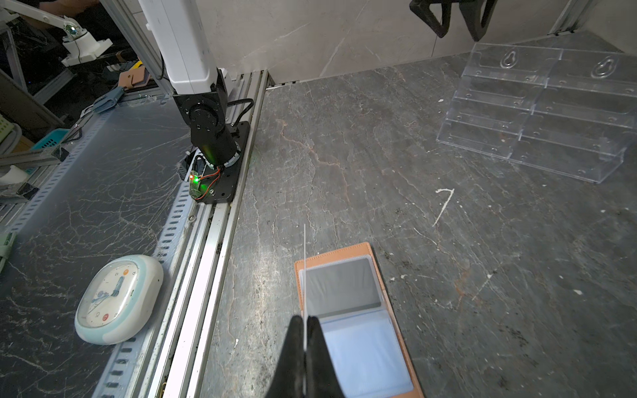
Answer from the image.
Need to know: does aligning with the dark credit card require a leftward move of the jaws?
no
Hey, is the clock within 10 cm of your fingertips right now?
no
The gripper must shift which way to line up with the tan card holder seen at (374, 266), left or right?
right
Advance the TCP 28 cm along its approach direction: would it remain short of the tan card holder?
no
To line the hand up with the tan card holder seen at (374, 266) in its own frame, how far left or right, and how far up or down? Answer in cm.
right 8.8 cm; down 10.6 cm
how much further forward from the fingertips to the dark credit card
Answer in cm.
13.3 cm
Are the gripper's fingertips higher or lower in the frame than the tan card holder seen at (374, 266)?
lower
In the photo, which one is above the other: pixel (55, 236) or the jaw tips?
pixel (55, 236)
